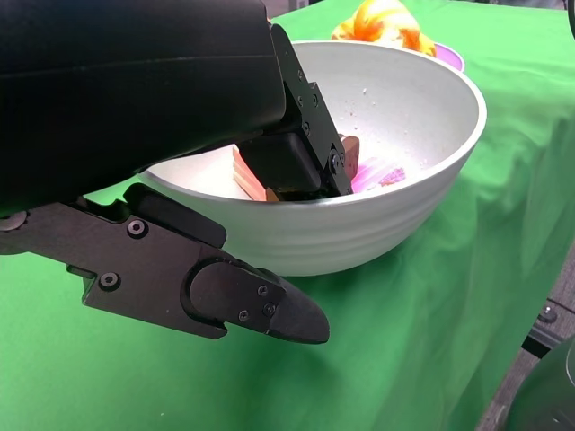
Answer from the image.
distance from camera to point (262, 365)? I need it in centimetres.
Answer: 18.3cm
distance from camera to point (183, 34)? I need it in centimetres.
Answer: 6.7cm
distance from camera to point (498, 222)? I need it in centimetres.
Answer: 29.5cm
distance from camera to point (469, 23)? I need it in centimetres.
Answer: 59.9cm
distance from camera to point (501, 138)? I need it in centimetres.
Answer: 32.5cm
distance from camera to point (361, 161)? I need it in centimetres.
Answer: 24.9cm
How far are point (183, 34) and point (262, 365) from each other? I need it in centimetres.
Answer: 16.2cm
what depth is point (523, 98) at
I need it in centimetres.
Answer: 38.1cm
